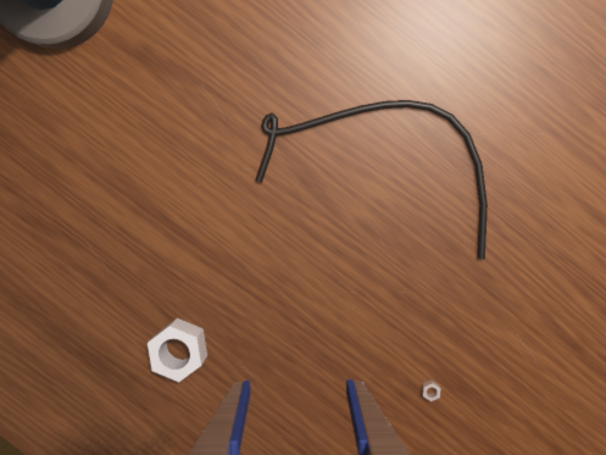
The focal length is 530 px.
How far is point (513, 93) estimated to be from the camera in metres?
0.385

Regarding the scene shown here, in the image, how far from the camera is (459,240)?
1.316ft

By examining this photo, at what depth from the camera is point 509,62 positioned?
382mm

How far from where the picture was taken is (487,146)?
1.282 ft

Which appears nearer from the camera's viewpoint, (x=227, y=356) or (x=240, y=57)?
(x=240, y=57)

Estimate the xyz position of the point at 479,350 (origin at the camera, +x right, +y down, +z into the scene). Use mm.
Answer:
(136, 95, 411)

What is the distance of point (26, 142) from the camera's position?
0.409 meters

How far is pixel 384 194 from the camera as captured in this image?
1.311 feet

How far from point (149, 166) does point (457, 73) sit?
240mm

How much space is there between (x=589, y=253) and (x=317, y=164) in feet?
0.700

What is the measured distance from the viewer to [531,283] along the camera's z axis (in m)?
0.402

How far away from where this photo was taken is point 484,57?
38.3cm

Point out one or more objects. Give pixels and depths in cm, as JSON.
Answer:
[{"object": "nut", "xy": [171, 362], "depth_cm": 41.5}]

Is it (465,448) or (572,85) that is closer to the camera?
(572,85)

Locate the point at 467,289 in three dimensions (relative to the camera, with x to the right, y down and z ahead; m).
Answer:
(0.125, 0.047, 0.405)

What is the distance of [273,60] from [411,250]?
0.175m

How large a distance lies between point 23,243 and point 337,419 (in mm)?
285
